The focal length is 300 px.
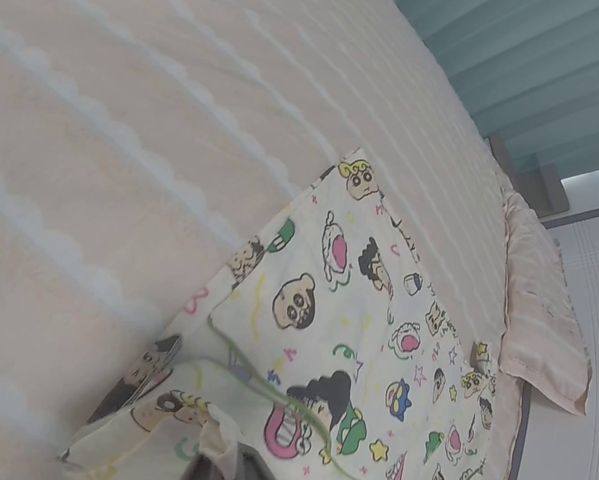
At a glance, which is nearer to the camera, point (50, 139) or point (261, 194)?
point (50, 139)

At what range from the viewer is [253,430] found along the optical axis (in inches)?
6.01

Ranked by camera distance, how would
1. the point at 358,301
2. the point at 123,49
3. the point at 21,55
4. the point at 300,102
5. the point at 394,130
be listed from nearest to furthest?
the point at 21,55, the point at 123,49, the point at 358,301, the point at 300,102, the point at 394,130

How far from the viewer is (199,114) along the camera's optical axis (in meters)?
0.208

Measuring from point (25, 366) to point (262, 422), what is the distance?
13.9cm

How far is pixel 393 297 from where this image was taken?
309 millimetres

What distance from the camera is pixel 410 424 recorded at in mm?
284

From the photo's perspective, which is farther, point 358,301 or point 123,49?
point 358,301

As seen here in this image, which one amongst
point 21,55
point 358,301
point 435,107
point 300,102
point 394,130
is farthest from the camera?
point 435,107

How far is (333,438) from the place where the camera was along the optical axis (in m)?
0.196

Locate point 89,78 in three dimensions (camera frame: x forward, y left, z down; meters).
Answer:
(0.157, 0.131, -0.116)

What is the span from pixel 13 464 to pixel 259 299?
6.72 inches

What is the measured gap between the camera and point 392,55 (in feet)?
2.010

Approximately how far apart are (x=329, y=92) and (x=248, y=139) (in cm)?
16.6

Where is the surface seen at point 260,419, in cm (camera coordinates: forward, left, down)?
(15.9, 2.0, 10.9)

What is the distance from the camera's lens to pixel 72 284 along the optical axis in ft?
0.395

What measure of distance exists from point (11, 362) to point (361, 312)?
25.8 centimetres

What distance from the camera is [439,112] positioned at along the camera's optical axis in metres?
0.713

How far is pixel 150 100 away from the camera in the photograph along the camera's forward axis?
0.602 feet

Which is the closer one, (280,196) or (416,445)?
(280,196)

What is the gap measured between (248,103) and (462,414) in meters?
0.488

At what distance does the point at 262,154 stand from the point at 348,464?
26.2 cm

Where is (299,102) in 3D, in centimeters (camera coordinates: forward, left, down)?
(29.8, -0.4, -14.0)
